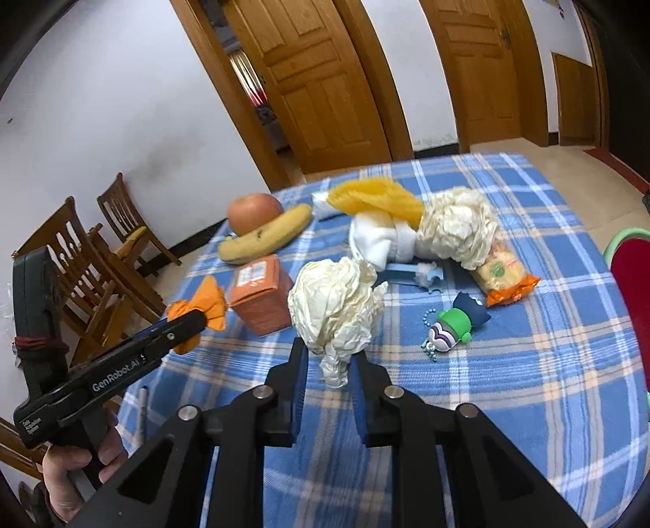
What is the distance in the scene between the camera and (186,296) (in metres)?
0.32

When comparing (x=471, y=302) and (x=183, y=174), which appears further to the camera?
(x=183, y=174)

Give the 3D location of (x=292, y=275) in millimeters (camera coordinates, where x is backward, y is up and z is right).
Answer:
(-262, 7, -35)

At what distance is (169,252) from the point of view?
1686 mm

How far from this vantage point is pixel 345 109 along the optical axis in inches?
56.44

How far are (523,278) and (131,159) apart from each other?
2.04m

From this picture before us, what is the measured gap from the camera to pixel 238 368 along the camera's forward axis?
0.20 meters

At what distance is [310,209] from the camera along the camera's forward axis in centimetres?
31.5

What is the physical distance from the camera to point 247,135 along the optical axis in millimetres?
1275

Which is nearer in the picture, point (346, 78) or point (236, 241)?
point (236, 241)

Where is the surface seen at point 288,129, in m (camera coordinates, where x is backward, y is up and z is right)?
(-1.699, 1.210, -0.297)

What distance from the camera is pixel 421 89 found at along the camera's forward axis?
1082 millimetres

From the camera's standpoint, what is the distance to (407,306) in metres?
0.19

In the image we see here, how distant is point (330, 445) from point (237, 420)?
10.1cm

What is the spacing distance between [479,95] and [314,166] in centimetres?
150.0

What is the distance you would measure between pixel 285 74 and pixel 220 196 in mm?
1034

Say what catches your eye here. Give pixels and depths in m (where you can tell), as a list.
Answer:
- snack packet (506, 270): 0.147 m
- small toy keychain (451, 329): 0.142 m
- white wad (382, 240): 0.186 m
- yellow foam net (378, 197)
- crumpled cream paper ball (337, 313): 0.109 m
- red-seated stool (634, 284)

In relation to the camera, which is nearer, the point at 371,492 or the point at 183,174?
the point at 371,492
